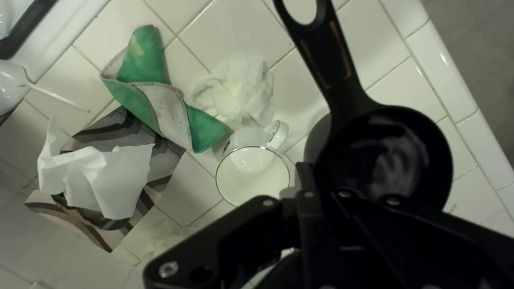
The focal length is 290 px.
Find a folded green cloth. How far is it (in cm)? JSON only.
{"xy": [144, 66], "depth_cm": 39.3}
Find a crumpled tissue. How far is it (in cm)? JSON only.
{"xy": [237, 88], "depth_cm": 40.2}
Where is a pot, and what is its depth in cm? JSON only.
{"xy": [385, 156], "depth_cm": 18.6}
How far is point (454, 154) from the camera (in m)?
0.47
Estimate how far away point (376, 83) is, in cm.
41.8
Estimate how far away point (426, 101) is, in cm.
42.9
